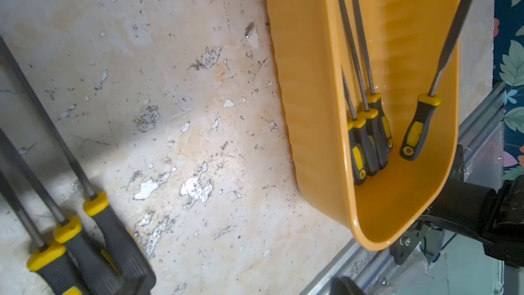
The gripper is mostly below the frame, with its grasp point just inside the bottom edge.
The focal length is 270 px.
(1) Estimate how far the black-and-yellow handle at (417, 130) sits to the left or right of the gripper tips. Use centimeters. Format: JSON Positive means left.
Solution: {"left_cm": -15.8}
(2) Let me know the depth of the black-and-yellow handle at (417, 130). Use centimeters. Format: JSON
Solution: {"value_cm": 24.9}
